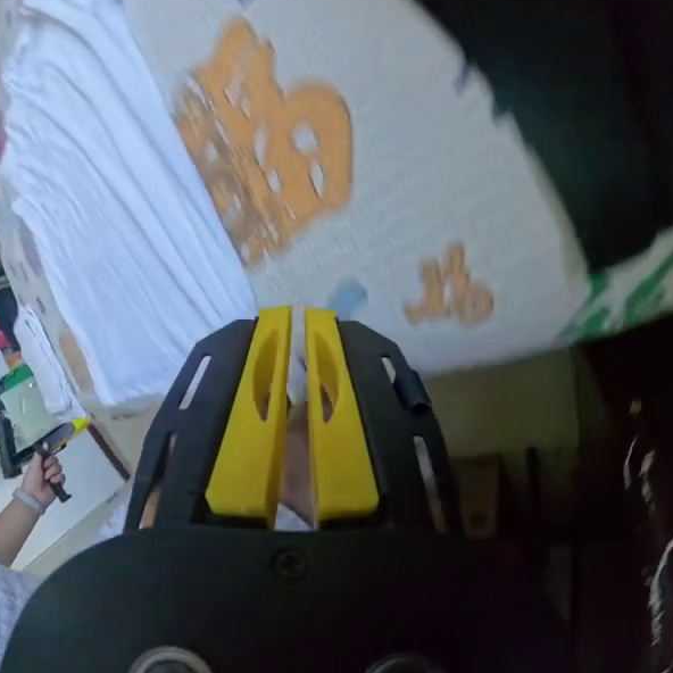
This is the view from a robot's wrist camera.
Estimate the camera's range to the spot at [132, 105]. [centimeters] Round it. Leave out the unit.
21

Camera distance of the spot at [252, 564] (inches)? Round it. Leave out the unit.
2

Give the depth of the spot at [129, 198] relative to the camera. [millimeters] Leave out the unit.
261

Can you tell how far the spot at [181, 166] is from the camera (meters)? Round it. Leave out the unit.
0.22

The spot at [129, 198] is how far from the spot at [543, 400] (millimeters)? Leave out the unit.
871

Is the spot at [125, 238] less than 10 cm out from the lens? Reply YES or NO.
NO

